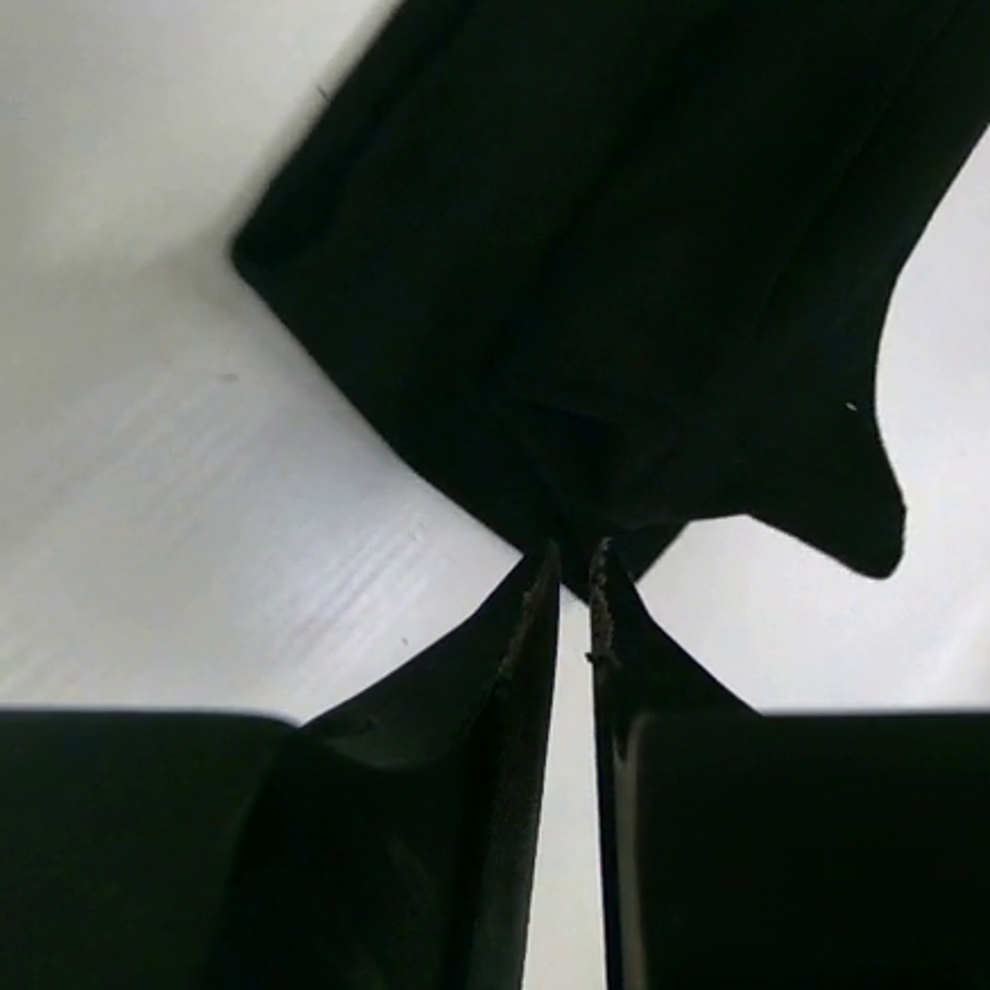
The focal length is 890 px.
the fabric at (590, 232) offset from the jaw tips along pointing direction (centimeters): 11.0
